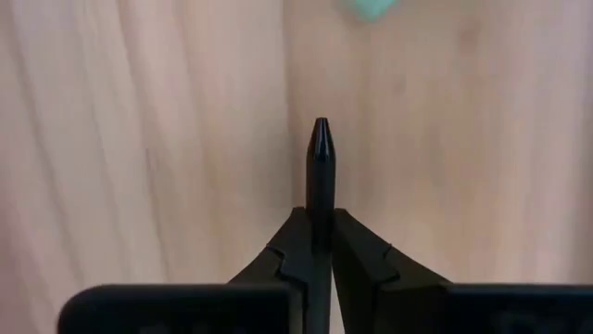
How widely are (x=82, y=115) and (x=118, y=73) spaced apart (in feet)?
0.072

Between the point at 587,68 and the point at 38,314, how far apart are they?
0.249 m

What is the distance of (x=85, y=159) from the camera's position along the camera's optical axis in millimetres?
119

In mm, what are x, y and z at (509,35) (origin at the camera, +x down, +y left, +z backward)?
(-50, -81, -112)

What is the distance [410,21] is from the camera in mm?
111

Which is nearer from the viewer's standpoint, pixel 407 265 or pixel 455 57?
pixel 407 265

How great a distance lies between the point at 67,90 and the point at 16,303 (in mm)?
97

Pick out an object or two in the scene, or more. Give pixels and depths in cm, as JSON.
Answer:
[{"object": "short dark pen", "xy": [321, 158], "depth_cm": 9.7}]

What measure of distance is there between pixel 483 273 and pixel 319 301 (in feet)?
0.271

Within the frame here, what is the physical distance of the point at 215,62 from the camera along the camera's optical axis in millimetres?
112

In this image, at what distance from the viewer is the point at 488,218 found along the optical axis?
0.417ft

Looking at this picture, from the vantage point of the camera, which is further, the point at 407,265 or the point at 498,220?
the point at 498,220

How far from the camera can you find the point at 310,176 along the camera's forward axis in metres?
0.099

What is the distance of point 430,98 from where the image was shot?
11.6 cm

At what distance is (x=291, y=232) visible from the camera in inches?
3.30

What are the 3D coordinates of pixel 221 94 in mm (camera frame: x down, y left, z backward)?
(-29, 27, -115)

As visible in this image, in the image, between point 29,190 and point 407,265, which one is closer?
point 407,265

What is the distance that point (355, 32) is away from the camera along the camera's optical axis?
0.364 feet
